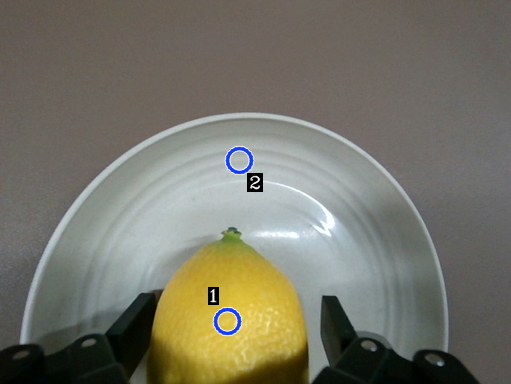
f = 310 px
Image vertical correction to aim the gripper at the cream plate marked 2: up
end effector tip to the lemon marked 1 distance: 2.6 in
